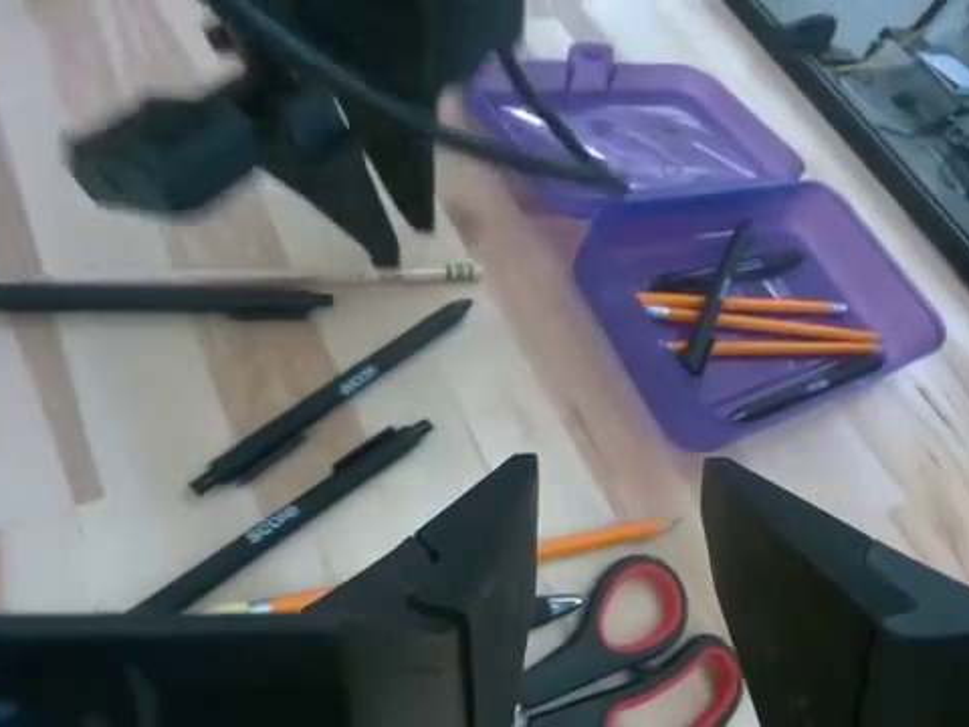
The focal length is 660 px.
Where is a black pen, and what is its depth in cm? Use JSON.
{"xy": [269, 443], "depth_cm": 24.7}
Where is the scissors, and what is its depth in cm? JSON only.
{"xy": [592, 657], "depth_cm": 24.7}
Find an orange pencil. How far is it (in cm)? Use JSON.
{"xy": [677, 295], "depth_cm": 37.2}
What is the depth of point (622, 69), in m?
0.468
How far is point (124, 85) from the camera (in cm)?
31.6
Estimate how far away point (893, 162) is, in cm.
55.5
